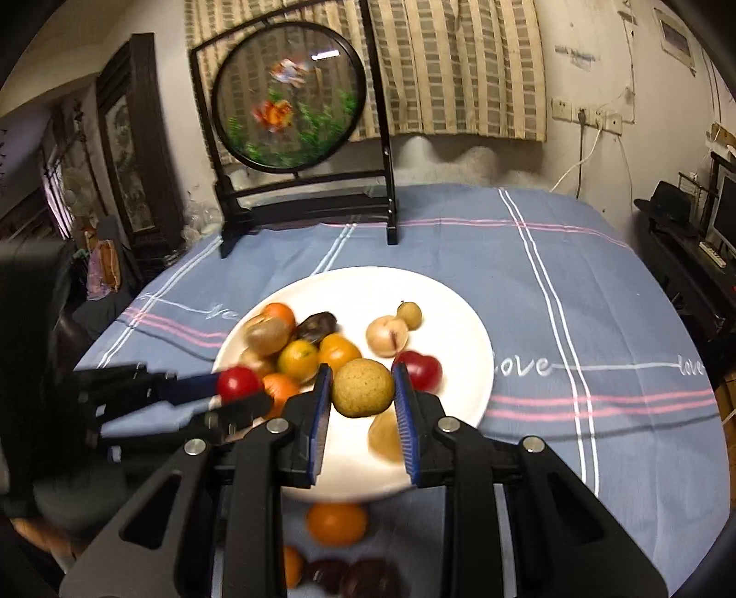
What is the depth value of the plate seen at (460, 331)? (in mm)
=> 254
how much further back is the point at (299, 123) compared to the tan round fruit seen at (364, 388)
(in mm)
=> 305
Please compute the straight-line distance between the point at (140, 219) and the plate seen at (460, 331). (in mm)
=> 1867
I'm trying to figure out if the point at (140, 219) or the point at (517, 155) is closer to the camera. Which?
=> point at (517, 155)
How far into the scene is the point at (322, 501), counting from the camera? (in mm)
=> 144
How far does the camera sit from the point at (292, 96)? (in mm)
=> 378
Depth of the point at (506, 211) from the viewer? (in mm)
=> 451
